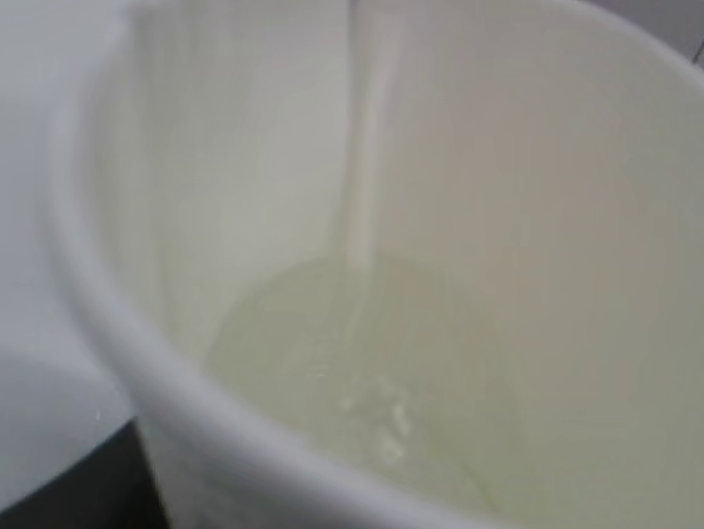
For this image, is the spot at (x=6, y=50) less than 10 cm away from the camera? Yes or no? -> No
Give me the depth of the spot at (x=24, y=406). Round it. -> I'd say 19 cm.
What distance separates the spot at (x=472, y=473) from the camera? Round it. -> I'd say 13 cm.
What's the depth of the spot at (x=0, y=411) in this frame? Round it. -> Somewhere near 19 cm.
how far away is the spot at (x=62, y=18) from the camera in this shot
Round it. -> Depth: 36 cm.
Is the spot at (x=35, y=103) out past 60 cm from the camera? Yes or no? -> No
